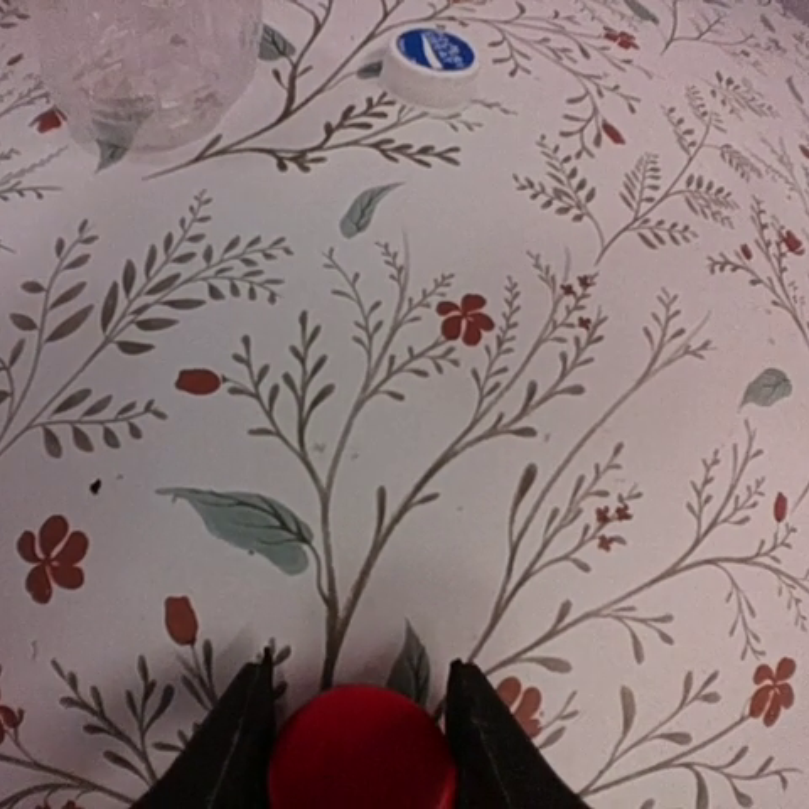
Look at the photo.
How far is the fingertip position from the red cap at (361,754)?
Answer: About 1.4 centimetres.
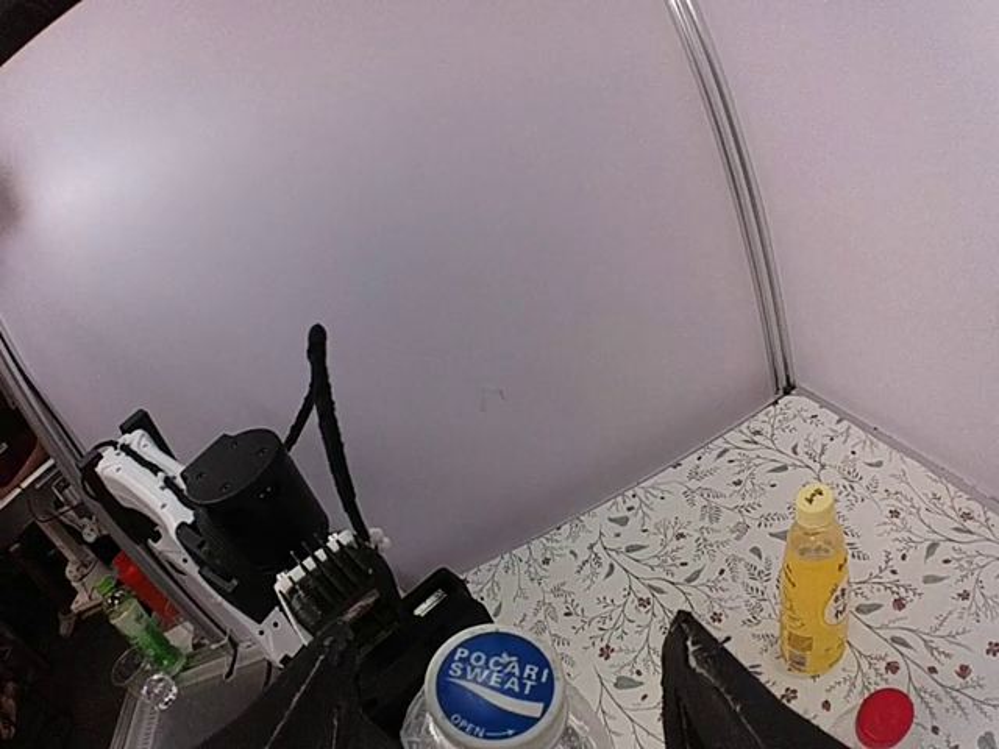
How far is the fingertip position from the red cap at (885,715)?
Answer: About 24.1 centimetres.
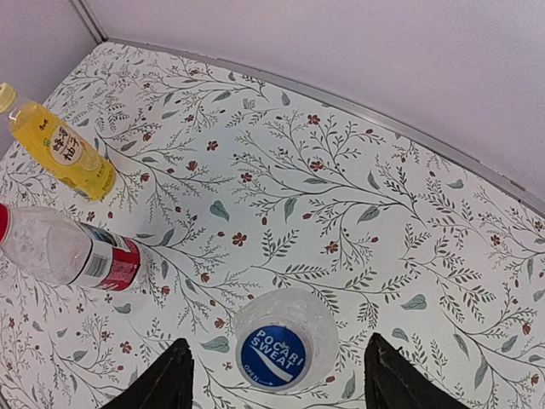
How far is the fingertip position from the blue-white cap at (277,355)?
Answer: About 0.5 centimetres.
